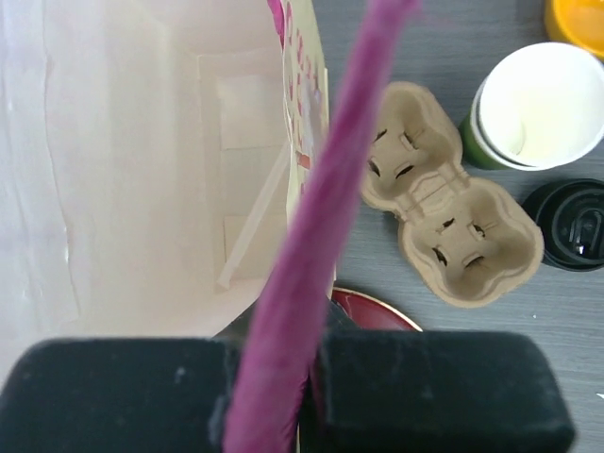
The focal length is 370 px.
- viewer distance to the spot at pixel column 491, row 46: 38.4 centimetres
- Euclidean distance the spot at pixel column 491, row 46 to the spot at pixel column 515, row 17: 3.7 centimetres
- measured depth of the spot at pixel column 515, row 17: 38.0 centimetres
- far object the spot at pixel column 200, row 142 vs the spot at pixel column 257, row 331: the spot at pixel column 200, row 142
